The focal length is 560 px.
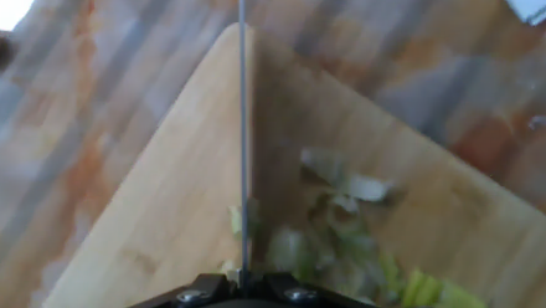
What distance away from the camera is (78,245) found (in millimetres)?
300

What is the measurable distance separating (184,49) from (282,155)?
79 mm

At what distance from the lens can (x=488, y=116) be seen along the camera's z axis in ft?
0.973

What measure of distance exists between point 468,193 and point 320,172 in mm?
73

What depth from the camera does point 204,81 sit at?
0.280m

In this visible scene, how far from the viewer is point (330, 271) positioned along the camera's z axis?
28.1 centimetres

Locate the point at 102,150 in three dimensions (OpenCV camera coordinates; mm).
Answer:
(-92, -2, 299)

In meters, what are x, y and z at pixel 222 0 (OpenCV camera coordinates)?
(-0.027, -0.082, 0.297)

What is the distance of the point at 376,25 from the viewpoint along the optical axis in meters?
0.296

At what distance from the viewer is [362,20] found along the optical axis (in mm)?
296

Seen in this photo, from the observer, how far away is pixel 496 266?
11.06 inches

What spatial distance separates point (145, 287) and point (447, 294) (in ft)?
0.484

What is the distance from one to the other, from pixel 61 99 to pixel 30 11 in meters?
0.051

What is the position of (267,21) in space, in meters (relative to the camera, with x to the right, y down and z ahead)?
(-0.003, -0.071, 0.297)

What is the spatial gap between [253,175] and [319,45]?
78 mm

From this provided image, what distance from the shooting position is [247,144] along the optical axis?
28.1cm

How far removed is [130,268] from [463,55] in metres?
0.204

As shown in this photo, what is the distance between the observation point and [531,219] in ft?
0.921
